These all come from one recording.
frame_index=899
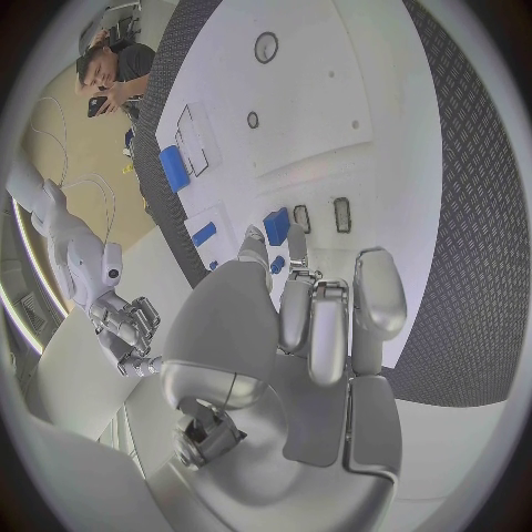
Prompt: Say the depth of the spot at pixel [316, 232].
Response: The camera is separated from the spot at pixel [316, 232] by 5.2 inches.

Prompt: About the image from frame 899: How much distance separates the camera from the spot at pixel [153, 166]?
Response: The spot at pixel [153, 166] appears at a camera distance of 12.0 inches.

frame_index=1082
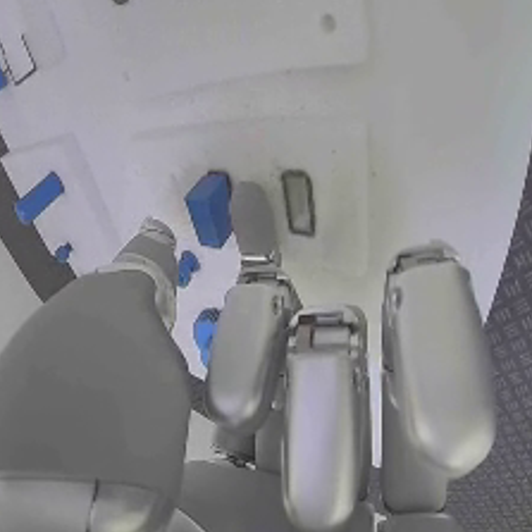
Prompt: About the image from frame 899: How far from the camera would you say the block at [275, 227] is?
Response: Measured from the camera, the block at [275, 227] is 4.9 inches away.

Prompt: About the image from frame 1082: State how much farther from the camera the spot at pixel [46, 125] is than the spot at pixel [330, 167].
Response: The range offset of the spot at pixel [46, 125] beyond the spot at pixel [330, 167] is 3.1 inches.

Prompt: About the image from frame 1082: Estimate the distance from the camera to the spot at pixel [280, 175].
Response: From where the picture was taken, the spot at pixel [280, 175] is about 4.9 inches away.

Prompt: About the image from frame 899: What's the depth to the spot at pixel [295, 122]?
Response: The range from the camera to the spot at pixel [295, 122] is 3.6 inches.

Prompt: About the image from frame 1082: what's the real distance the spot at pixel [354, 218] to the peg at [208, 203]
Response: The vector from the spot at pixel [354, 218] to the peg at [208, 203] has a length of 2.2 inches.

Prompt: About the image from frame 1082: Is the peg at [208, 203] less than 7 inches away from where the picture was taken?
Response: Yes.

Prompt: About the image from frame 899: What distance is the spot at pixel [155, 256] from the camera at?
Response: The depth of the spot at pixel [155, 256] is 47.7 inches.

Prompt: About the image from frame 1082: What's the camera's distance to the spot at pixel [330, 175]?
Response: The depth of the spot at pixel [330, 175] is 4.5 inches.

